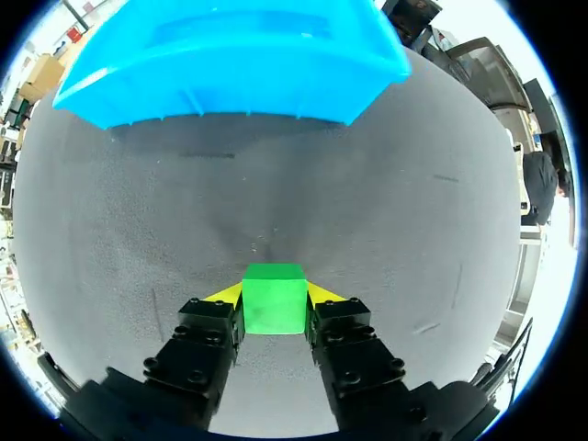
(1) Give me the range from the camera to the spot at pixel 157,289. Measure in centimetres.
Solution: 11.1 centimetres
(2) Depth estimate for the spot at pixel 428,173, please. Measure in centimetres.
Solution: 12.9 centimetres
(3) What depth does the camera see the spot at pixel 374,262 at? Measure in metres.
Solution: 0.123 metres
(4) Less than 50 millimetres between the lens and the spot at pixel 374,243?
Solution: No
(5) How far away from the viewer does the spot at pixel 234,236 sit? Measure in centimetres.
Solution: 11.6 centimetres
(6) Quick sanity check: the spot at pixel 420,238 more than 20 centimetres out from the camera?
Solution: No
